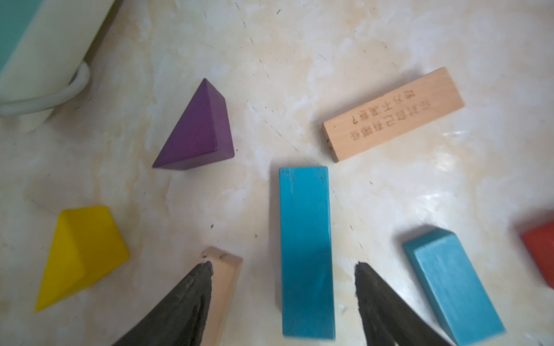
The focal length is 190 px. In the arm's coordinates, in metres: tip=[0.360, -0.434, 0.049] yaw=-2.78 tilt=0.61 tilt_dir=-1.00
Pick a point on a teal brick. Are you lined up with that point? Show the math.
Teal brick: pixel (305, 252)
Spot straight below the gripper: (281, 266)
Gap right in the image ≈ 0.014 m
Gap up in the image ≈ 0.008 m
Image right, in the arm's axes = (cos(yaw), sin(yaw)) = (cos(-2.78), sin(-2.78)) = (-0.935, -0.354)
Image up, in the arm's axes = (-sin(yaw), cos(yaw)) = (0.354, -0.935)
Move = gap right * image right + gap up * image up = 0.014 * (-0.935, -0.354) + 0.008 * (0.354, -0.935) = (-0.010, -0.012) m
Target = tip + move = (0.360, -0.434) + (-0.010, -0.012) = (0.350, -0.446) m
Length of the move = sqrt((-0.010)^2 + (-0.012)^2) = 0.016 m
Lined up (within 0.02 m)? 0.016 < 0.02, so yes
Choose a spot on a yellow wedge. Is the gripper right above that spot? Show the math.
Yellow wedge: pixel (80, 255)
Spot straight below the gripper: (281, 266)
Gap right in the image ≈ -0.114 m
Gap up in the image ≈ 0.005 m
Image right, in the arm's axes = (cos(yaw), sin(yaw)) = (cos(-2.78), sin(-2.78)) = (-0.935, -0.354)
Image up, in the arm's axes = (-sin(yaw), cos(yaw)) = (0.354, -0.935)
Move = gap right * image right + gap up * image up = -0.114 * (-0.935, -0.354) + 0.005 * (0.354, -0.935) = (0.108, 0.036) m
Target = tip + move = (0.360, -0.434) + (0.108, 0.036) = (0.468, -0.398) m
Length of the move = sqrt(0.108^2 + 0.036^2) = 0.114 m
Lined up (within 0.02 m)? 0.114 >= 0.02, so no
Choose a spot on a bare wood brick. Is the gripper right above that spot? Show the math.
Bare wood brick: pixel (225, 293)
Spot straight below the gripper: (281, 266)
Gap right in the image ≈ -0.033 m
Gap up in the image ≈ -0.015 m
Image right, in the arm's axes = (cos(yaw), sin(yaw)) = (cos(-2.78), sin(-2.78)) = (-0.935, -0.354)
Image up, in the arm's axes = (-sin(yaw), cos(yaw)) = (0.354, -0.935)
Move = gap right * image right + gap up * image up = -0.033 * (-0.935, -0.354) + (-0.015) * (0.354, -0.935) = (0.026, 0.026) m
Target = tip + move = (0.360, -0.434) + (0.026, 0.026) = (0.386, -0.408) m
Length of the move = sqrt(0.026^2 + 0.026^2) = 0.037 m
Lined up (within 0.02 m)? 0.037 >= 0.02, so no
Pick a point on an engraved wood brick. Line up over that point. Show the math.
Engraved wood brick: pixel (393, 114)
Spot straight below the gripper: (281, 266)
Gap right in the image ≈ 0.063 m
Gap up in the image ≈ 0.079 m
Image right, in the arm's axes = (cos(yaw), sin(yaw)) = (cos(-2.78), sin(-2.78)) = (-0.935, -0.354)
Image up, in the arm's axes = (-sin(yaw), cos(yaw)) = (0.354, -0.935)
Move = gap right * image right + gap up * image up = 0.063 * (-0.935, -0.354) + 0.079 * (0.354, -0.935) = (-0.031, -0.096) m
Target = tip + move = (0.360, -0.434) + (-0.031, -0.096) = (0.329, -0.530) m
Length of the move = sqrt((-0.031)^2 + (-0.096)^2) = 0.101 m
Already lined up (within 0.02 m)? 0.101 >= 0.02, so no
